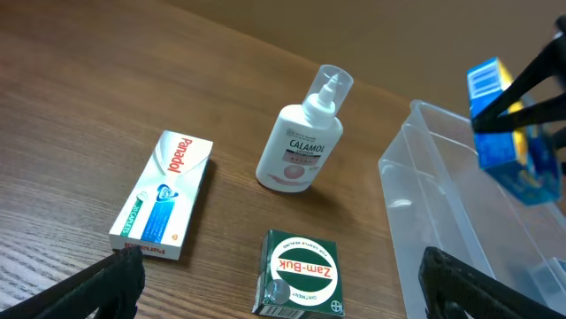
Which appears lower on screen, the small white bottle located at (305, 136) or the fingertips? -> the fingertips
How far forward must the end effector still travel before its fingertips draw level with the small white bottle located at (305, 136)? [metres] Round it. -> 0.17 m
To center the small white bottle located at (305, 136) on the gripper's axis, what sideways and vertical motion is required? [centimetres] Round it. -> 2 cm right; 2 cm down
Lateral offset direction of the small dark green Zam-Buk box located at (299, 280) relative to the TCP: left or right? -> right
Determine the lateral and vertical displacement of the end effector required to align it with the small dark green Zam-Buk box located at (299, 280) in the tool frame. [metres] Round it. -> 0.01 m right; 0.11 m down
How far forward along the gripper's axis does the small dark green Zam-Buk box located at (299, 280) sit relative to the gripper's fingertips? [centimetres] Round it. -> 9 cm
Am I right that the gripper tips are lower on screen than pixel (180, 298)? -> no
